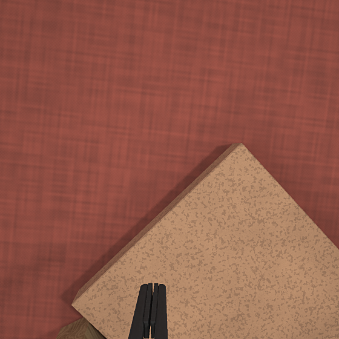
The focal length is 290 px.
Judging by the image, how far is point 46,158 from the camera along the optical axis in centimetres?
23.2

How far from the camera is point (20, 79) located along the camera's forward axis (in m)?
0.228

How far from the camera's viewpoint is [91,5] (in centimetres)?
22.7

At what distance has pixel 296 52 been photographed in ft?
0.786

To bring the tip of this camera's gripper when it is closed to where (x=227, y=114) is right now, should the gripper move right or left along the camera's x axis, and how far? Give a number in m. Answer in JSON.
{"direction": "right", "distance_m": 0.055}

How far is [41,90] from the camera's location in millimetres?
229

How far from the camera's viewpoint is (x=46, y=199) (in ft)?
0.769

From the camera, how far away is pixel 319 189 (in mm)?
248

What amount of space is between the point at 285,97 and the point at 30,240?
242 millimetres

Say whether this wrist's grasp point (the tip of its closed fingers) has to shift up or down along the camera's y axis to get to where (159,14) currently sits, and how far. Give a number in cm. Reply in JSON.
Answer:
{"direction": "up", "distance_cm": 17.8}

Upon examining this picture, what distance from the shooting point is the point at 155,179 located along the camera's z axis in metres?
0.239

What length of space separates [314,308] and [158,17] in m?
0.261

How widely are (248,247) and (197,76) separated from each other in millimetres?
141

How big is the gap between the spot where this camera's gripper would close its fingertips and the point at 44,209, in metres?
0.143

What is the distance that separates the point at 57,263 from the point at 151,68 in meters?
0.176

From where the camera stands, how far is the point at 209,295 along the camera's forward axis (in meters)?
0.222

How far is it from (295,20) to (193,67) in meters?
0.093

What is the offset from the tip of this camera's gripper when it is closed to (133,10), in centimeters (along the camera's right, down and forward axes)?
(-2.1, -18.1, 10.0)

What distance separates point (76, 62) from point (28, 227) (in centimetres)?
13.8

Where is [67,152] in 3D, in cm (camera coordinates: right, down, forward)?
(-8.2, -1.4, 23.3)

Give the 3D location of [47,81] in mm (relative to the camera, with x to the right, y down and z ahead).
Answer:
(-97, -69, 229)

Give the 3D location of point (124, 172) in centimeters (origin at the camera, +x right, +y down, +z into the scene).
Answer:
(-3.6, 0.2, 23.7)
